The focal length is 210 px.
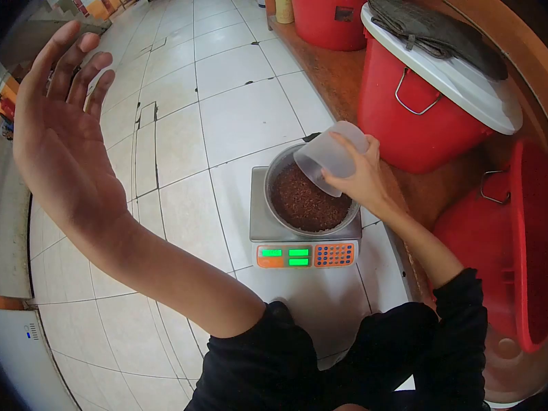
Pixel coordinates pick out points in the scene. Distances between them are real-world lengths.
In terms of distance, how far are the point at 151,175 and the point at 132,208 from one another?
174 millimetres

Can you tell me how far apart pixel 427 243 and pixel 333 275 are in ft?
1.309

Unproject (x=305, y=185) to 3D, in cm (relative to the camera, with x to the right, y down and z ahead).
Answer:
(8.2, -5.3, 54.9)

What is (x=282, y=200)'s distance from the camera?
0.543 metres

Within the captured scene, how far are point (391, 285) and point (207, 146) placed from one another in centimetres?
88.8

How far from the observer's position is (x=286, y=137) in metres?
0.803

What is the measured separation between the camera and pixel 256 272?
672 mm

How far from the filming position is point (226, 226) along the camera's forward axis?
73.1cm

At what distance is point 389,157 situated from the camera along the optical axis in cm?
59.7

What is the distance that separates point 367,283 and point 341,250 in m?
0.176

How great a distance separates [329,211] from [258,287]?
1.154ft

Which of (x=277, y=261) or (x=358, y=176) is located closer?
(x=358, y=176)

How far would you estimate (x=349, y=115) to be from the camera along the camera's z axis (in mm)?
698

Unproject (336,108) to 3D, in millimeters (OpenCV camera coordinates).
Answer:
(236, -372, 720)

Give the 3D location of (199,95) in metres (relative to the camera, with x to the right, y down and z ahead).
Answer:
(-0.378, -0.551, 0.913)

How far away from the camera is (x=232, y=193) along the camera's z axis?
752mm

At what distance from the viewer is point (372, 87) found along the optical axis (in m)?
0.472

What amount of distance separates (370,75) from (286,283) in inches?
26.49

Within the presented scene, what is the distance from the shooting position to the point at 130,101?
95.3 cm

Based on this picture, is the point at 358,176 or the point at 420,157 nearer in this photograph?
the point at 358,176
